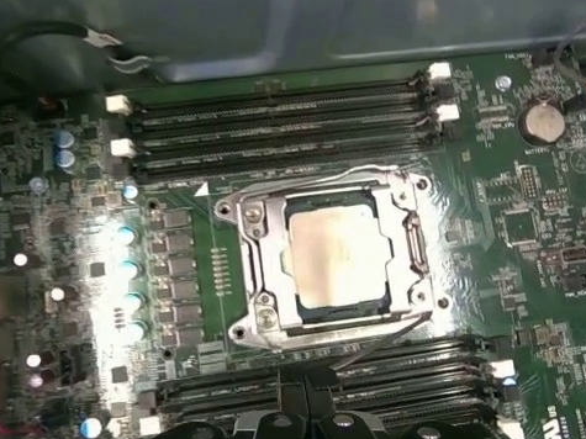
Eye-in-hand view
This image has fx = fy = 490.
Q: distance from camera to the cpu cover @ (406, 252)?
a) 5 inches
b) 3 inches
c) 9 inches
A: c)
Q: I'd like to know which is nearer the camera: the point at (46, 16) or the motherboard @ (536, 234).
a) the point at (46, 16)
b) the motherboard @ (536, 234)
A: a)
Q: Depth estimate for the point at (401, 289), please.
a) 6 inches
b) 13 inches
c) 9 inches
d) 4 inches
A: c)
